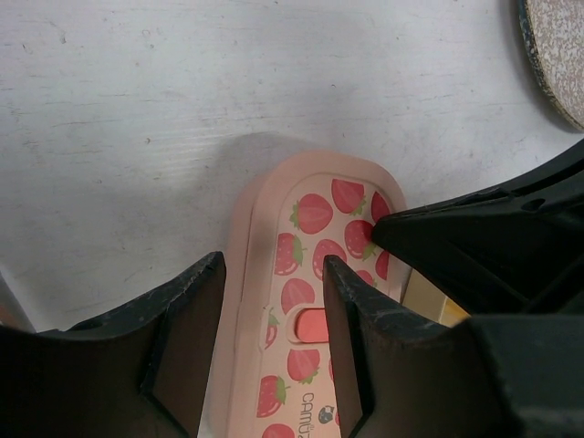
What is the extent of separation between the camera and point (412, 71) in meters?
0.291

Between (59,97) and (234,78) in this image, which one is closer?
(59,97)

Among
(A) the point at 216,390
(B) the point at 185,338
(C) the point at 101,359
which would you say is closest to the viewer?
(C) the point at 101,359

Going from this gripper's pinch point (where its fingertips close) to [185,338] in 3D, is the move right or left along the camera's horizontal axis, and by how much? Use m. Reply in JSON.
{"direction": "left", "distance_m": 0.022}

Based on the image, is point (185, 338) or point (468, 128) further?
point (468, 128)

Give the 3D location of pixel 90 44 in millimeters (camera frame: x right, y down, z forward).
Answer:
(-103, -94, 187)

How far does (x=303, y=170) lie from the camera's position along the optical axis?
18.5cm

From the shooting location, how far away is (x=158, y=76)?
0.665ft

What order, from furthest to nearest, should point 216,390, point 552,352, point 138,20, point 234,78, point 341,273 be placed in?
point 234,78, point 138,20, point 216,390, point 341,273, point 552,352

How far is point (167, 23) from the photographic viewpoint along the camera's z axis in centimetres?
20.4

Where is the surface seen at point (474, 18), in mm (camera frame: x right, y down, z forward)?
(173, -186, 323)

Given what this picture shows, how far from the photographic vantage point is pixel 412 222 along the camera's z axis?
0.182 metres

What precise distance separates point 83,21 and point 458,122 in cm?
29.2

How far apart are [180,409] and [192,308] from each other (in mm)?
26

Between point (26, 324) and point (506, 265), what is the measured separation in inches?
9.21

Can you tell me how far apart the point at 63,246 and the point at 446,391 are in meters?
0.195

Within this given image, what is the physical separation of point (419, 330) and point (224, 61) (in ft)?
0.664

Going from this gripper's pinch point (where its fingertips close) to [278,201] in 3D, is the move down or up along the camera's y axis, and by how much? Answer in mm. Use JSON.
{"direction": "up", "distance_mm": 27}

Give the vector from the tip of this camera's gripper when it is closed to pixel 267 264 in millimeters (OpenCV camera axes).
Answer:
(-3, 4, 30)

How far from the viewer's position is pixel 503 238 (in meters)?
0.160

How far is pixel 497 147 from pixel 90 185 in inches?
13.71

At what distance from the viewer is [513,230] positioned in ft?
0.511

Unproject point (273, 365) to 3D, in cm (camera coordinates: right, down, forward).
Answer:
(-0.6, 7.3, 18.2)

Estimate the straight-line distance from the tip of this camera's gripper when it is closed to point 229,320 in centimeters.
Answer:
4.7

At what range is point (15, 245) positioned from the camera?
17.4 cm

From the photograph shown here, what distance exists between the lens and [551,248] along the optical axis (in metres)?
0.151

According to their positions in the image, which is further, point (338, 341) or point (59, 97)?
point (59, 97)
